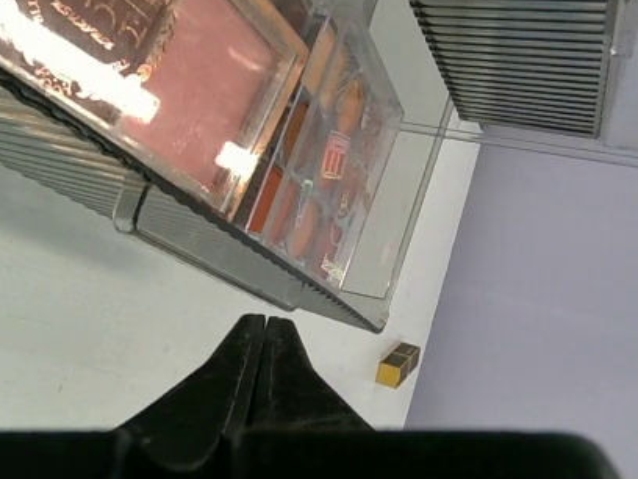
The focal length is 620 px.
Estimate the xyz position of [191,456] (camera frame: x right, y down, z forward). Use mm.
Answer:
(-14, 24, 66)

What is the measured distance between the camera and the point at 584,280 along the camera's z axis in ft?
2.75

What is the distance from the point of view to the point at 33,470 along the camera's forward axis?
32mm

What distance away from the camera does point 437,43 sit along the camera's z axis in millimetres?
215

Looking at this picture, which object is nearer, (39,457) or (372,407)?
(39,457)

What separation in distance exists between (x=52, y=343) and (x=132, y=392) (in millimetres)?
59

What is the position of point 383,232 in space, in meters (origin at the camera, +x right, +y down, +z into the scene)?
(0.025, -0.003, 0.245)

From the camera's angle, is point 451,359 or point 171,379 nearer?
point 171,379

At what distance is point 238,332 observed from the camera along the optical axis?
12.9 cm

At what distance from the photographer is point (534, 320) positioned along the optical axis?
0.84 metres

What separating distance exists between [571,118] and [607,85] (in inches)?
0.97

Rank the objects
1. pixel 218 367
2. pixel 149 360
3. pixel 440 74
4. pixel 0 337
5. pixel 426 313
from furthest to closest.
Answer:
pixel 426 313, pixel 149 360, pixel 440 74, pixel 0 337, pixel 218 367

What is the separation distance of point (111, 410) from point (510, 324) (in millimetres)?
691

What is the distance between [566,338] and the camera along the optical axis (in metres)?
0.82

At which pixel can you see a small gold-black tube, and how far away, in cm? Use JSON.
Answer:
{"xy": [396, 365], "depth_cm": 63.0}

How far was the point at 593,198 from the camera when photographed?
0.86 meters

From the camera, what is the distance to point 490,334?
856mm

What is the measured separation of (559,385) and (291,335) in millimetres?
777
